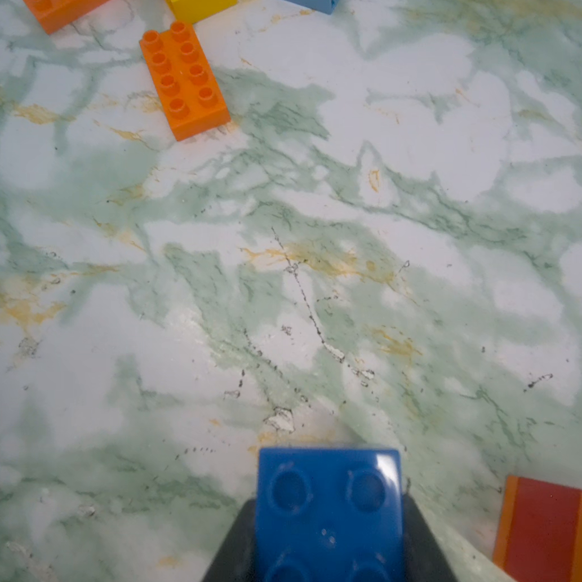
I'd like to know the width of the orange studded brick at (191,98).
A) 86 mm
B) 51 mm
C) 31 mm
C)
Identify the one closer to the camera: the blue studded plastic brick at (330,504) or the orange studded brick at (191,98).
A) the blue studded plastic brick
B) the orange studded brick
A)
